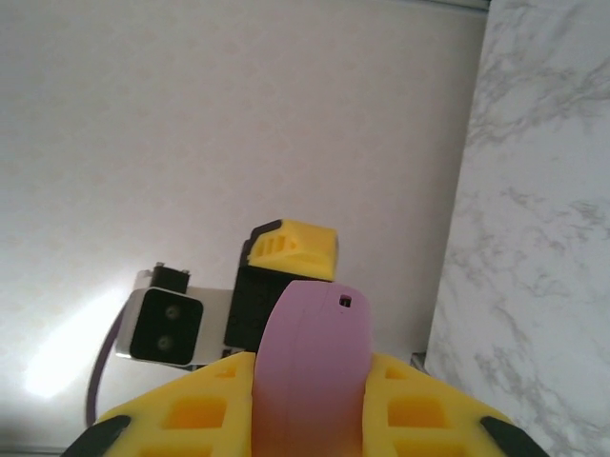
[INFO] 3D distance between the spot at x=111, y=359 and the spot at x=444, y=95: 866 millimetres
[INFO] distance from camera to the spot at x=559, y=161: 454 millimetres
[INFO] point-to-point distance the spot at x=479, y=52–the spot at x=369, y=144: 286 millimetres
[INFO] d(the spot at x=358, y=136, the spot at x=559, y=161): 366 millimetres
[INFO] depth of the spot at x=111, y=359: 762 millimetres
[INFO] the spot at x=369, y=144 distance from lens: 741 millimetres
